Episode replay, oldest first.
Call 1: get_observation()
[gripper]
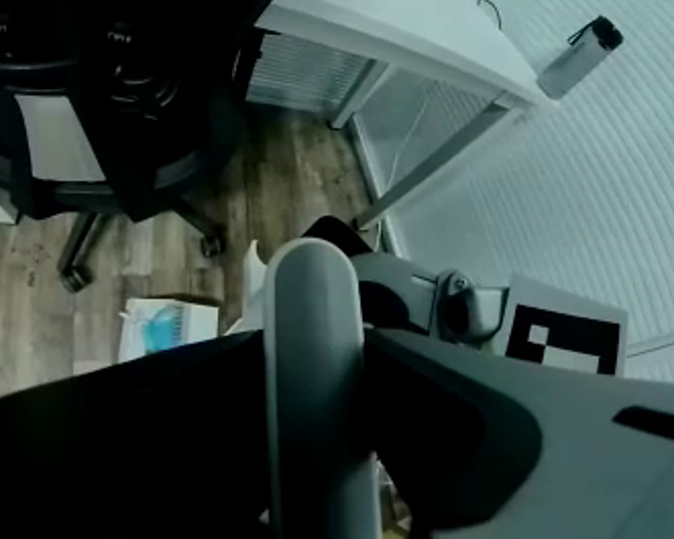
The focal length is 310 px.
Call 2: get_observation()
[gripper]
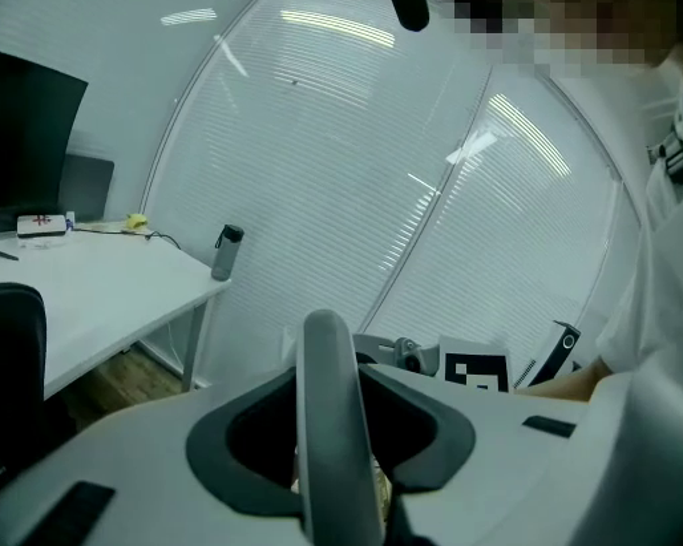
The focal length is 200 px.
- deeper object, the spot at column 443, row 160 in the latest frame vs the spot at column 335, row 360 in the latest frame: the spot at column 443, row 160 in the latest frame
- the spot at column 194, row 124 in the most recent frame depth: 62.5 cm
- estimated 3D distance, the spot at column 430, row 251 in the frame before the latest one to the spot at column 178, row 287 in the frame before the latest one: 80.8 cm
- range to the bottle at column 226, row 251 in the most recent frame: 64.8 cm
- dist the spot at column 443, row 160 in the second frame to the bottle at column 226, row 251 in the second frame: 87.9 cm
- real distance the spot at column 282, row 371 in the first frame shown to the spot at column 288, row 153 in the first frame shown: 116.2 cm
